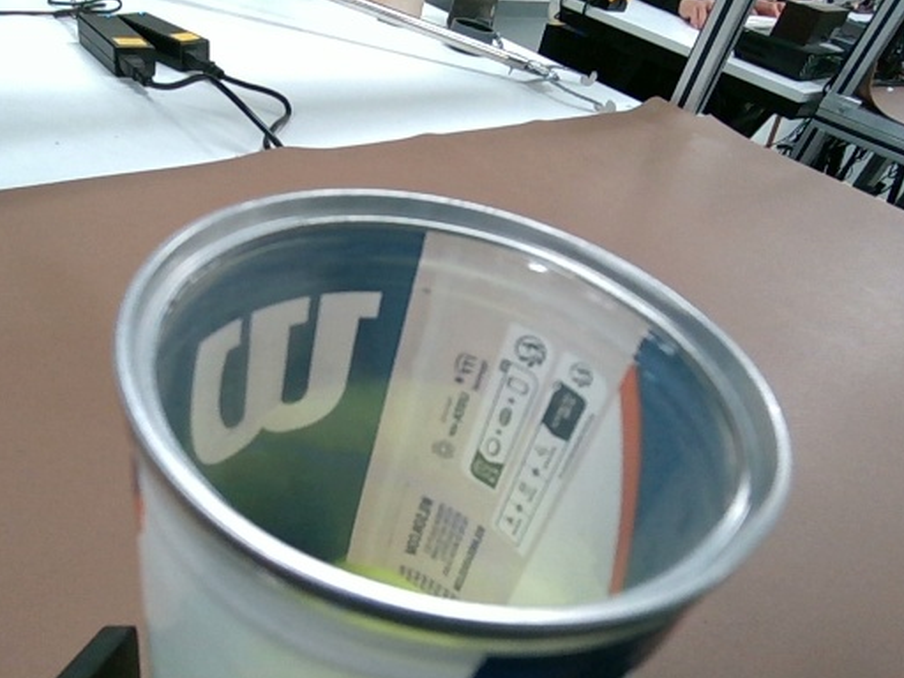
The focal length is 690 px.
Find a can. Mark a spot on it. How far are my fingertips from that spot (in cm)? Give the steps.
Where the fingertips would meet: pixel (342, 672), depth ≈ 16.4 cm
Can: pixel (452, 458), depth ≈ 16.2 cm
Forward = object depth - fingertip depth = 16.2 - 16.4 = -0.2 cm
Right of the fingertips ≈ 2.6 cm
Down from the fingertips ≈ -5.2 cm
Distance = √(forward² + right² + down²) = √((-0.2)² + 2.6² + (-5.2)²) = 5.8 cm
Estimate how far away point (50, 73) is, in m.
0.674
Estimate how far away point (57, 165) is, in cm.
53.6
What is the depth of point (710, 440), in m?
0.115
